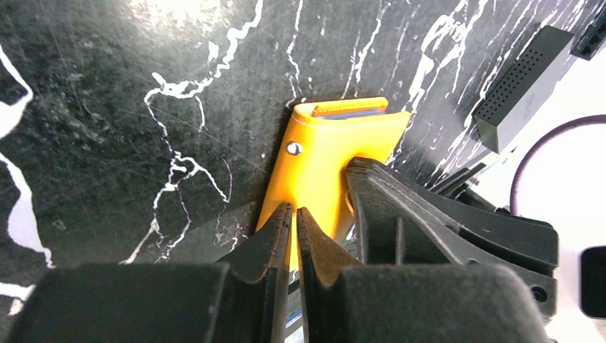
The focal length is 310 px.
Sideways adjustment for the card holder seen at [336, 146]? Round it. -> 2 centimetres to the right.
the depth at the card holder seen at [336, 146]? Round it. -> Approx. 14 centimetres.
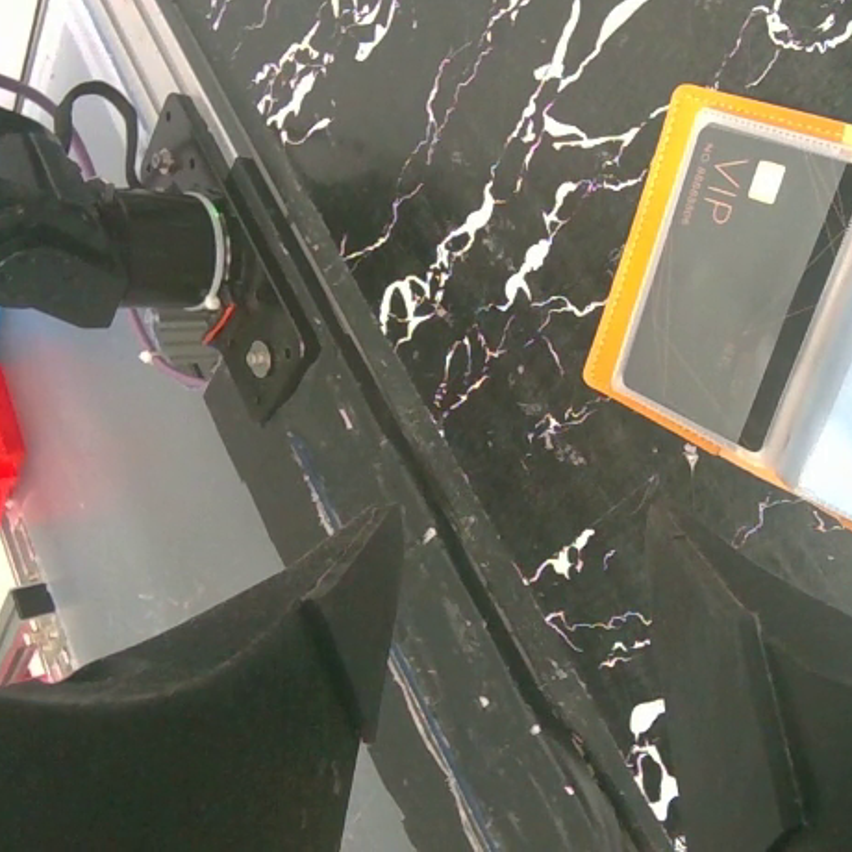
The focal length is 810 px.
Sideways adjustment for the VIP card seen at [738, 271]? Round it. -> 6 centimetres to the right.
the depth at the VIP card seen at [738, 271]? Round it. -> Approx. 24 centimetres.
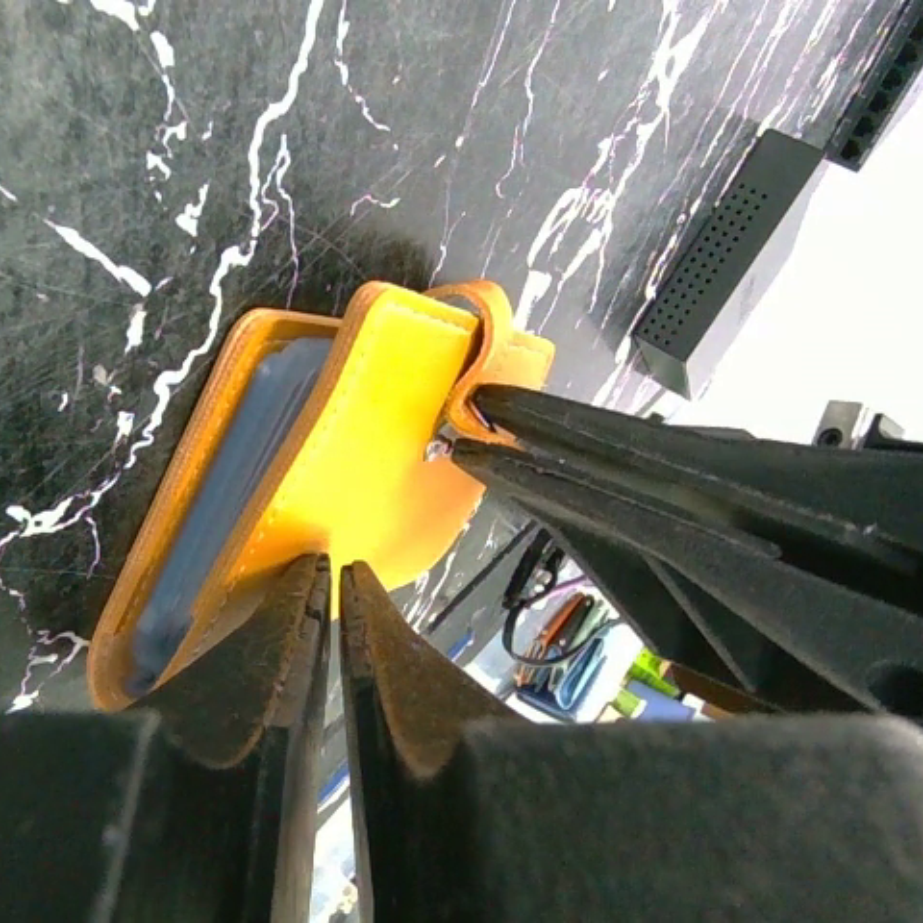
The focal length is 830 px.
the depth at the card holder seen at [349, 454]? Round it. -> Approx. 13 centimetres.
